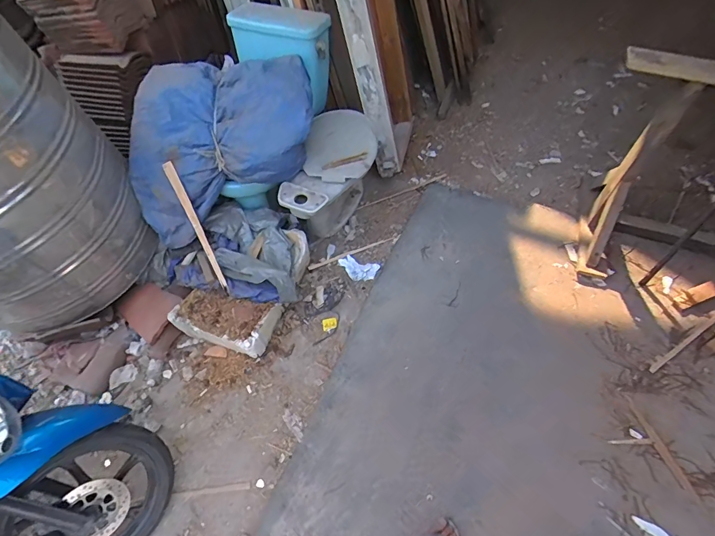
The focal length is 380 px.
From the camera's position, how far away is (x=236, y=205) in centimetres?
168.4

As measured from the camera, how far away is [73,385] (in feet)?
5.020

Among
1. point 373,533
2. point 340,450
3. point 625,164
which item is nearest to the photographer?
point 373,533

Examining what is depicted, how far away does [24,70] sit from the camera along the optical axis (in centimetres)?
119.4

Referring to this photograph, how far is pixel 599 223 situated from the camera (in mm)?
1719

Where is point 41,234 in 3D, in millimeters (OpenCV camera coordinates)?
(-1092, -115, 1323)

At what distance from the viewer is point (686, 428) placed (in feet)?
4.411

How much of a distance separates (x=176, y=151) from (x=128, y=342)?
814 millimetres

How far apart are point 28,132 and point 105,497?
1146 mm

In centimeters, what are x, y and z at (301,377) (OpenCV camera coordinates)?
(-22.0, 43.2, 151.8)

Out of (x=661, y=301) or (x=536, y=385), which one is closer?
(x=536, y=385)

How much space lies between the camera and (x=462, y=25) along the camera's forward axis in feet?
7.873

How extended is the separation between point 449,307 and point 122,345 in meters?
1.373

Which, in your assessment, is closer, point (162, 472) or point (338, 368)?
point (162, 472)

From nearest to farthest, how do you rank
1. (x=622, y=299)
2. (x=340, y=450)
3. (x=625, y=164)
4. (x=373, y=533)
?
(x=373, y=533) → (x=340, y=450) → (x=625, y=164) → (x=622, y=299)

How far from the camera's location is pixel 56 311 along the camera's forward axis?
4.781 feet

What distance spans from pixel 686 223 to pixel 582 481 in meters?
1.574

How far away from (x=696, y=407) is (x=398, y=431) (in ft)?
3.544

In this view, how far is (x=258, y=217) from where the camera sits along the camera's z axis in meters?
1.703

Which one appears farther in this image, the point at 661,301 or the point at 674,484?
the point at 661,301

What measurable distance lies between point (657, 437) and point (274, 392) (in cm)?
137.8

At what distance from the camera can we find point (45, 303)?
142.2 centimetres

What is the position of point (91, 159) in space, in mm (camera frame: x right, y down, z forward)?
(-984, -400, 1418)
